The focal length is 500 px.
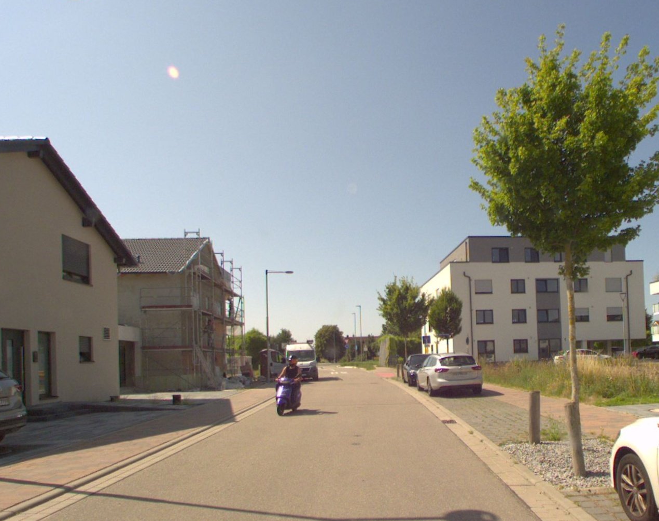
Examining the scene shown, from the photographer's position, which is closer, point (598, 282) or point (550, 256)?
point (550, 256)

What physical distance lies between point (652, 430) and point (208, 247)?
31598 millimetres

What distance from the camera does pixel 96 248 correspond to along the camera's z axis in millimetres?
19213

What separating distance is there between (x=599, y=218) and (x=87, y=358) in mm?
16913

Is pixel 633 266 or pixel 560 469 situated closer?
pixel 560 469

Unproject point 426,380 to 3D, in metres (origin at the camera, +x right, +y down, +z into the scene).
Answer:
(3.55, 4.21, 17.44)

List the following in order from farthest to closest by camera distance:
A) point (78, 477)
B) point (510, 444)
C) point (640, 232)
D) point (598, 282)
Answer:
point (598, 282) → point (510, 444) → point (640, 232) → point (78, 477)

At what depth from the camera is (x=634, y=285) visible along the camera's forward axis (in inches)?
1817

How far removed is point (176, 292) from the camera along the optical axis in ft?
89.7

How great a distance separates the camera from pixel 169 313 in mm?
27116

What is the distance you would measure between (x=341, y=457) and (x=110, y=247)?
15.4 metres

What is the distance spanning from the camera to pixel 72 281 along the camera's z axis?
17811mm

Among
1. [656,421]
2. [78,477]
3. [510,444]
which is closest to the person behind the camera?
[656,421]

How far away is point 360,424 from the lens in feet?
35.2

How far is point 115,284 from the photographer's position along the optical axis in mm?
20138

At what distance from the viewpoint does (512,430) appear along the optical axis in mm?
8768

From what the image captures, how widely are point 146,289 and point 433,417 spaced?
1990 centimetres

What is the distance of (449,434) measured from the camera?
8859 millimetres

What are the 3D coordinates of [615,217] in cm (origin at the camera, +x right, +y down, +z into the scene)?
(374, -56, 632)

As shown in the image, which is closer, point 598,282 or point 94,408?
point 94,408

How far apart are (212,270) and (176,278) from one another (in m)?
2.76

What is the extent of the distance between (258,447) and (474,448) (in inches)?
144

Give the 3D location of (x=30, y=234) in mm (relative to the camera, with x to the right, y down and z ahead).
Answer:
(-8319, -584, 15786)
